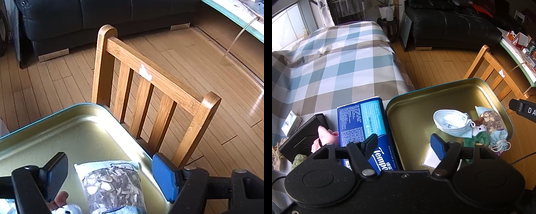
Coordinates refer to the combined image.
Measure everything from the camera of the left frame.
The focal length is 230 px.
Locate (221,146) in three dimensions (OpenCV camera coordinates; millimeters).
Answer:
(328, 146, 802)

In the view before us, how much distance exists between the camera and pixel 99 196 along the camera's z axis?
240 millimetres

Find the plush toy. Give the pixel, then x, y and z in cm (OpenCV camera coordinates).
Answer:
[65, 209], at (-6.4, 10.3, 20.7)

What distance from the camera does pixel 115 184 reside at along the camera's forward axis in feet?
0.818

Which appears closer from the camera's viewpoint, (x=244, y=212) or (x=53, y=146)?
(x=244, y=212)

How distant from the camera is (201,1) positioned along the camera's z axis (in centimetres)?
122.9

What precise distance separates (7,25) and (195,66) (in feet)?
3.280

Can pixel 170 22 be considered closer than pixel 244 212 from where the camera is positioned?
No

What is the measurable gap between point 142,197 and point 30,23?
2.862 ft

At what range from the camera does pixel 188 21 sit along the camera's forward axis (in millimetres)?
1326

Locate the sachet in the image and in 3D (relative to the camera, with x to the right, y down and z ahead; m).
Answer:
[113, 188], at (-0.019, 0.090, 0.246)

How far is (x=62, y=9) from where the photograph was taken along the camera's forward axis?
873 millimetres

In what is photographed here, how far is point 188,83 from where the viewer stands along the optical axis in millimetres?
1016

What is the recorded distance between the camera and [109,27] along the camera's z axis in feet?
1.223

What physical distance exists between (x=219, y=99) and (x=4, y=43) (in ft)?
3.897

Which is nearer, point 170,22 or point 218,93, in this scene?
point 218,93

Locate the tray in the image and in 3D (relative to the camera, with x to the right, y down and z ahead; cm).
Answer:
(31, 141), at (-14.3, 5.1, 30.8)

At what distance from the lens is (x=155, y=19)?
3.892 feet

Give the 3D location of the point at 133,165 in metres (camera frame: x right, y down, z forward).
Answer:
(0.002, 0.072, 0.278)

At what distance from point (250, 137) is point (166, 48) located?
0.630 m
